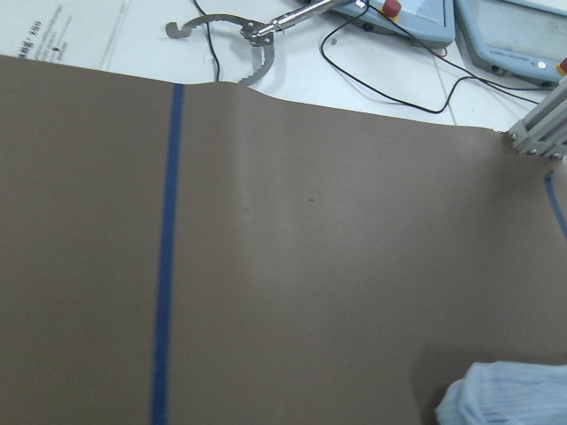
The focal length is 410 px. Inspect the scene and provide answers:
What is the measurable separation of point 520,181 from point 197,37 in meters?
0.452

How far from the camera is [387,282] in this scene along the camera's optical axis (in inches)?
13.49

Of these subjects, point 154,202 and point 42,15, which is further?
point 42,15

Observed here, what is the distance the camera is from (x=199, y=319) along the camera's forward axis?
29.0cm

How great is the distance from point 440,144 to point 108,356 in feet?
1.215

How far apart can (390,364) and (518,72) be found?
0.624 m

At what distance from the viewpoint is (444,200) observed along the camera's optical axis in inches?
15.88

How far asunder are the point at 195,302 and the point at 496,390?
9.49 inches

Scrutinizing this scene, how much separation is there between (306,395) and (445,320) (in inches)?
5.33

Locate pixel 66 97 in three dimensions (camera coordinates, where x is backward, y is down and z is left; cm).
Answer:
(-35.0, -10.0, 18.6)

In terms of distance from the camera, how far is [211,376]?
0.274 meters

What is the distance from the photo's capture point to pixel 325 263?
1.105 feet

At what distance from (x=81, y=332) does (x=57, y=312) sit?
0.021 metres

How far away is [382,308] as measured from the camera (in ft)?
1.081

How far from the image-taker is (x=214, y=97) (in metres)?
0.390

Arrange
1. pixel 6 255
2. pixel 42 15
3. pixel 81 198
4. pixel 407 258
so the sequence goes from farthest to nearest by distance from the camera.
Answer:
1. pixel 42 15
2. pixel 407 258
3. pixel 81 198
4. pixel 6 255

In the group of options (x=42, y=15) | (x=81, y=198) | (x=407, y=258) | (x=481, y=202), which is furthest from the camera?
(x=42, y=15)

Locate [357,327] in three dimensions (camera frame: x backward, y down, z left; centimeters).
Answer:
(-31.7, 8.6, -5.6)

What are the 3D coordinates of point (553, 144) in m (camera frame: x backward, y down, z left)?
(-0.452, -0.077, -0.297)

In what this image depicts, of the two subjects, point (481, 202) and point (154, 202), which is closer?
point (154, 202)

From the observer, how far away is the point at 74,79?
0.361 meters

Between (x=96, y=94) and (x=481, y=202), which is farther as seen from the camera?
(x=481, y=202)

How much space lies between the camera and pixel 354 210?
1.215ft
